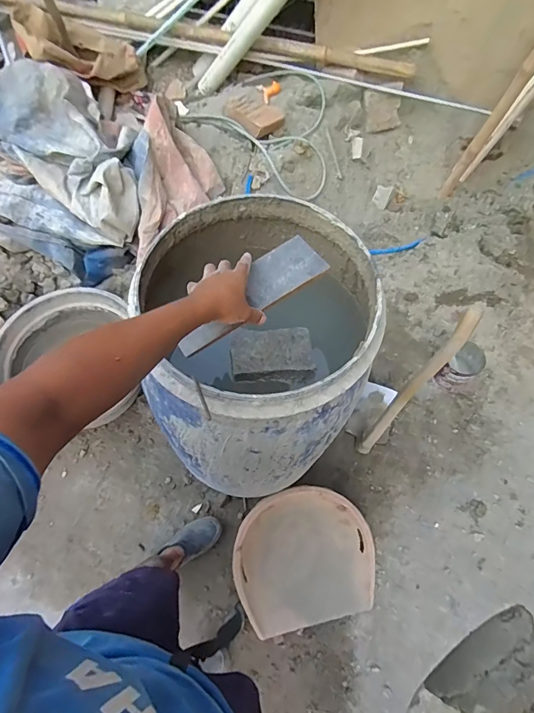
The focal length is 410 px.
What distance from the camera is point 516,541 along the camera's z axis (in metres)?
1.412

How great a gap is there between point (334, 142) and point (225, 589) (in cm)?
203.6

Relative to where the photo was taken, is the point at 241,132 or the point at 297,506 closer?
the point at 297,506

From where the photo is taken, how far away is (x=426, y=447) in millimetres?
1565

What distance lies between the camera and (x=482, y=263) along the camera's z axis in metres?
1.852

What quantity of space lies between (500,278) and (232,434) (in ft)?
5.271

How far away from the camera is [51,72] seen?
180.3 centimetres

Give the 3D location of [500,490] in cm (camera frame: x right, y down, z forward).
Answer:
(84.5, 48.4, 148.1)

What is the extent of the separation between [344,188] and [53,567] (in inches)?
80.99

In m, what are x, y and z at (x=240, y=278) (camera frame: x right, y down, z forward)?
(-0.038, -0.112, 0.591)

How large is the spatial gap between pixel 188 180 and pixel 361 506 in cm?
148.2

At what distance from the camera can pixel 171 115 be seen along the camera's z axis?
5.869 ft

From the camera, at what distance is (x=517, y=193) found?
7.230 feet

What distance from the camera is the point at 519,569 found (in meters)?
1.367

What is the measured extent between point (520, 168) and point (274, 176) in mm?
1515

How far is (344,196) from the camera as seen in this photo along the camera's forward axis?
2.115 m

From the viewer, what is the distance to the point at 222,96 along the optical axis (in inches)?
84.99

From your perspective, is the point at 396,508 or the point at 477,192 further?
the point at 477,192

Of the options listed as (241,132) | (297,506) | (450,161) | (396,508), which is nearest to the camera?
(297,506)

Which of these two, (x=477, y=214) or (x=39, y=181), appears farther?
(x=477, y=214)

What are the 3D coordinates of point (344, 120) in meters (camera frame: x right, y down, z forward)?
(0.404, -1.223, 2.123)

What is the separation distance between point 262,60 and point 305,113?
0.379m

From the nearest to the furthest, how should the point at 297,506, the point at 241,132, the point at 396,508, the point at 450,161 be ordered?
1. the point at 297,506
2. the point at 396,508
3. the point at 241,132
4. the point at 450,161
